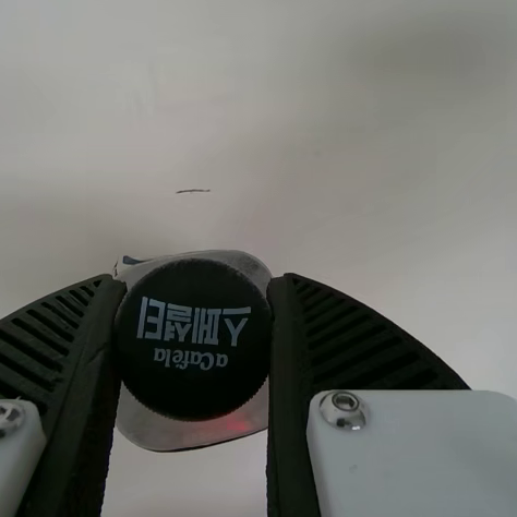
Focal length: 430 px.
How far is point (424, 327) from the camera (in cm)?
29.9
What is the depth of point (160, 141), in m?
0.31
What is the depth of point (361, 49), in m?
0.35
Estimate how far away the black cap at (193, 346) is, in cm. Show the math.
True span ≈ 3.9 cm
Opposite edges: (193, 259), (193, 419)
Apparent span = 419 − 259 = 160 px
Depth = focal length × true span / apparent span = 430 × 3.9 / 160 = 10.5 cm
